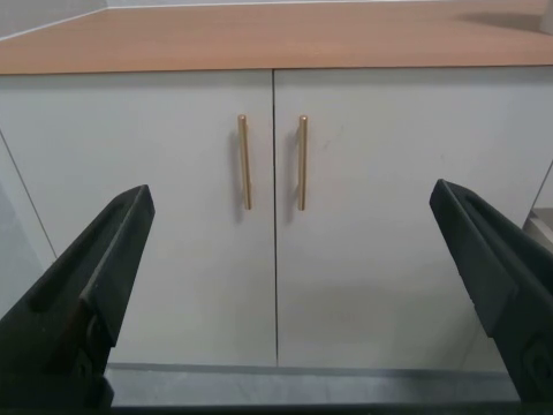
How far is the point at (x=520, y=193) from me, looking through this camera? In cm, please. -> Somewhere near 55.7 centimetres.
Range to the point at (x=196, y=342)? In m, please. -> Its depth is about 0.779 metres.
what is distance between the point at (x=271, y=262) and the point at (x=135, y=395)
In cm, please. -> Roughly 51.2 centimetres in a straight line.
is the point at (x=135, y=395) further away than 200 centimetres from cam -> No
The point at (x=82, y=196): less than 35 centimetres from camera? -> No
